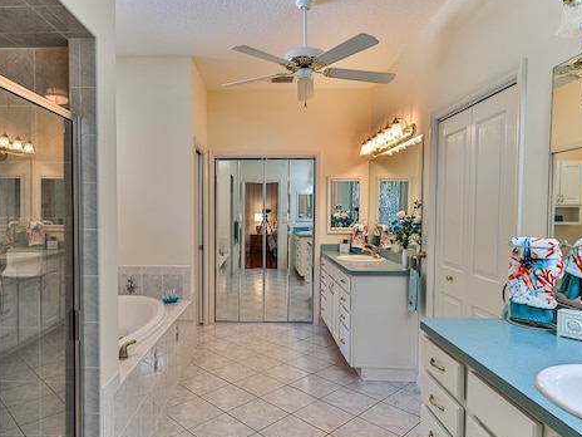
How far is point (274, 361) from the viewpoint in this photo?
325 cm

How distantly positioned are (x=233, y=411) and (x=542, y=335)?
184 cm

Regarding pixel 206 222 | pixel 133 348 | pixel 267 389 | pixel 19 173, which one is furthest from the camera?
pixel 206 222

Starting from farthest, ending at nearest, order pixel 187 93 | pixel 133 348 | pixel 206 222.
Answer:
pixel 206 222
pixel 187 93
pixel 133 348

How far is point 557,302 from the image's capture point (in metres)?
1.65

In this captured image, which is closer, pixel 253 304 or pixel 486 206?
pixel 486 206

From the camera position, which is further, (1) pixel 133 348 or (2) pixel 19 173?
(1) pixel 133 348

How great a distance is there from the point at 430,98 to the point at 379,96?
136cm

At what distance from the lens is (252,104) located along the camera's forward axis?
4.38 m

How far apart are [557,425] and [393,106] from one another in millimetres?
3288

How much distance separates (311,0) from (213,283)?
121 inches

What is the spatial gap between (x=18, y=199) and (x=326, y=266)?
3153 mm

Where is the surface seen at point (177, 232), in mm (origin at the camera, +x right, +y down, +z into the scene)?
(-1114, 143, 3359)

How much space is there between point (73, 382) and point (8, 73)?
4.64ft

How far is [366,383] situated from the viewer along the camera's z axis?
294 cm

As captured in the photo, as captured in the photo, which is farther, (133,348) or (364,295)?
(364,295)

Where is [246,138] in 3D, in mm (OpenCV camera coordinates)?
(-568, -969, 4382)

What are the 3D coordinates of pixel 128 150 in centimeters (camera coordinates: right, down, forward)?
(-158, -66, 332)

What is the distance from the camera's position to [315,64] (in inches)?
99.9

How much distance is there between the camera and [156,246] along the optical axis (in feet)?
11.0

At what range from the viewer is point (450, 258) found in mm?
2638

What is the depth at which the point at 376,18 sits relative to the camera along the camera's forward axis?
113 inches

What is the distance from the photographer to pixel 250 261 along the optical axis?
178 inches
